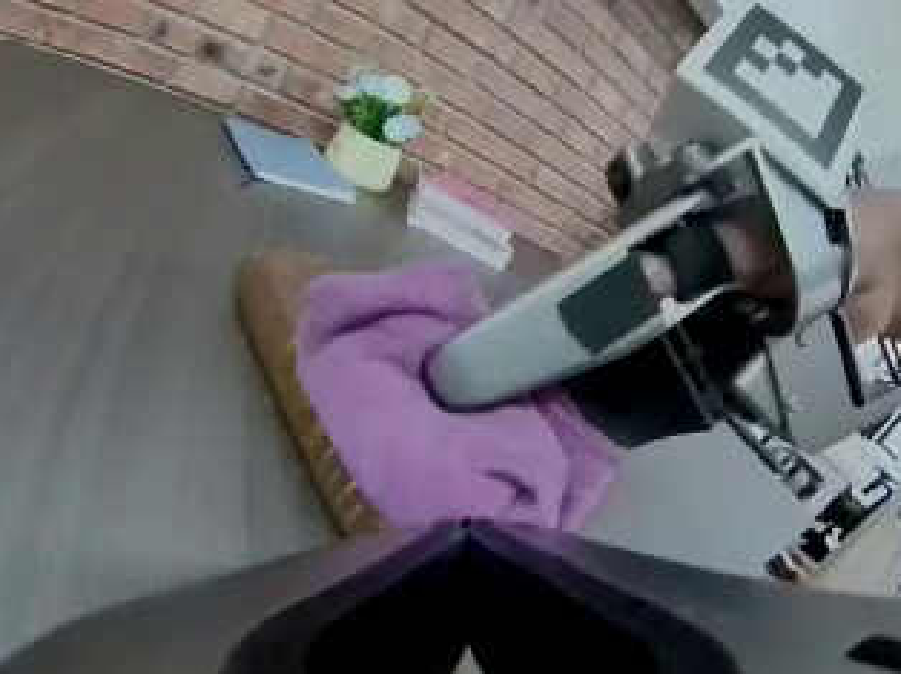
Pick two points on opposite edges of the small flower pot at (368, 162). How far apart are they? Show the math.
Real size ≈ 11.8 cm
Opposite edges: (329, 143), (395, 177)
Apparent size = sqrt((395 - 329)^2 + (177 - 143)^2) = 74 px
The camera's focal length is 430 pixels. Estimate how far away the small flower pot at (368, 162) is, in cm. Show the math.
Distance = focal length * real size / apparent size = 430 * 11.8 / 74 = 68.6 cm
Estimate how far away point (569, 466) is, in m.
0.15
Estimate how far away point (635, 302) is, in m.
0.12
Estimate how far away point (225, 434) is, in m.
0.18
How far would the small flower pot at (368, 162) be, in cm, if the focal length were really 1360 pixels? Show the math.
Distance = focal length * real size / apparent size = 1360 * 11.8 / 74 = 216.9 cm
